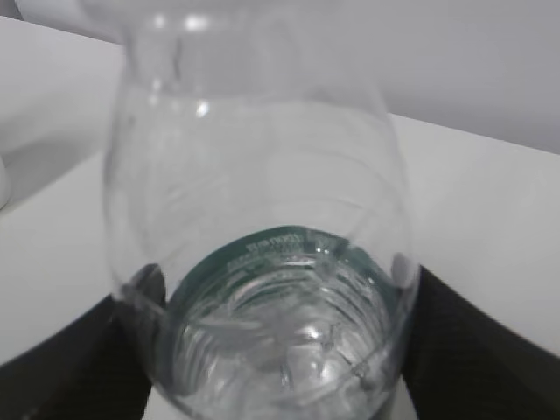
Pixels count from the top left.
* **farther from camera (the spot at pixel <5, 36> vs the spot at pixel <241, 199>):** the spot at pixel <5, 36>
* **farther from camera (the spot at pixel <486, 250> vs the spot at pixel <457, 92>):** the spot at pixel <457, 92>
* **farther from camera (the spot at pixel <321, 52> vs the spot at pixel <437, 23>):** the spot at pixel <321, 52>
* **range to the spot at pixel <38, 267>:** 0.25 meters
